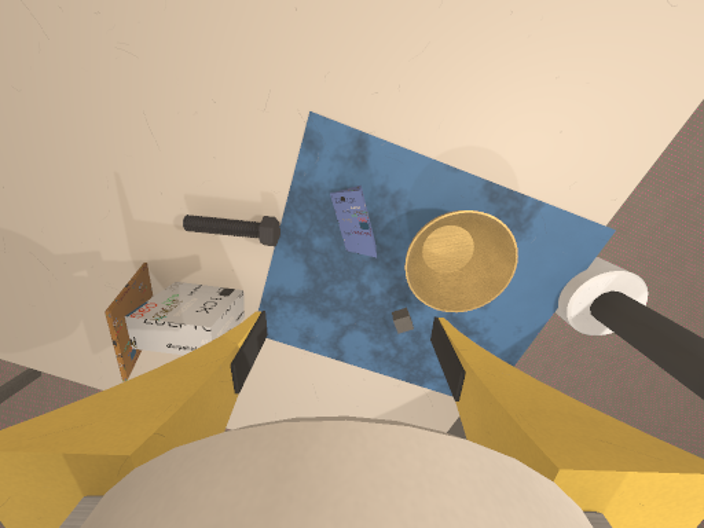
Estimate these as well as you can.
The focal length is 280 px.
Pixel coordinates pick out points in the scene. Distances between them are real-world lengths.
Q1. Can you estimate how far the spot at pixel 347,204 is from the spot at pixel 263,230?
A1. ~0.097 m

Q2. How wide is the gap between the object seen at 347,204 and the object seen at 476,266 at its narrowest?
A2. ~0.030 m

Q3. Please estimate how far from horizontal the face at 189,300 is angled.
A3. ~90 degrees

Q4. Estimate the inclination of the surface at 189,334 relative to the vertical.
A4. ~90 degrees

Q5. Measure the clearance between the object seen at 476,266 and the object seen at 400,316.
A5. ~0.042 m

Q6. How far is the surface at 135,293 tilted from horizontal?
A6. ~68 degrees

